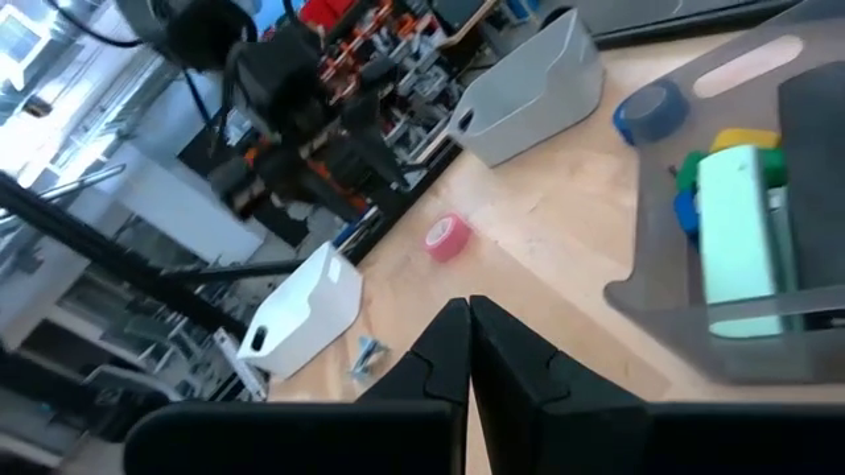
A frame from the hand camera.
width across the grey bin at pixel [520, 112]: 7.8 in
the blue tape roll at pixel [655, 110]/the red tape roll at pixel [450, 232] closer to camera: the blue tape roll
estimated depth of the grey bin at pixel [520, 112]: 20.3 in
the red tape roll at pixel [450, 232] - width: 2.3 in
